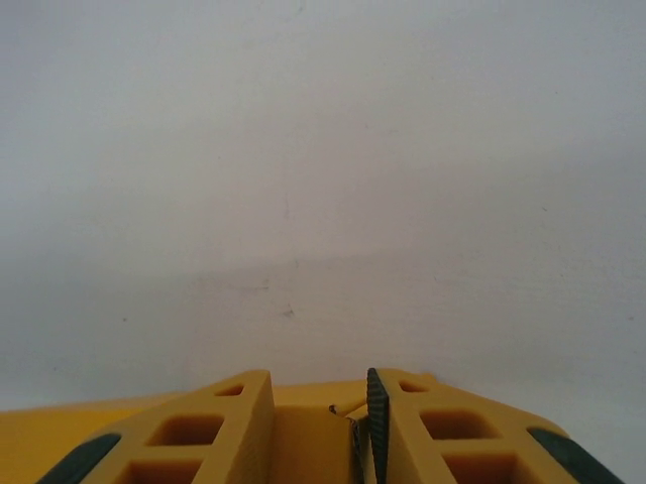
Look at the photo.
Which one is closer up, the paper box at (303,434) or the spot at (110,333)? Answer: paper box at (303,434)
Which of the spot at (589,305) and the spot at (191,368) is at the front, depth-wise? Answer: spot at (589,305)
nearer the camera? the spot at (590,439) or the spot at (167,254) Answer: spot at (590,439)
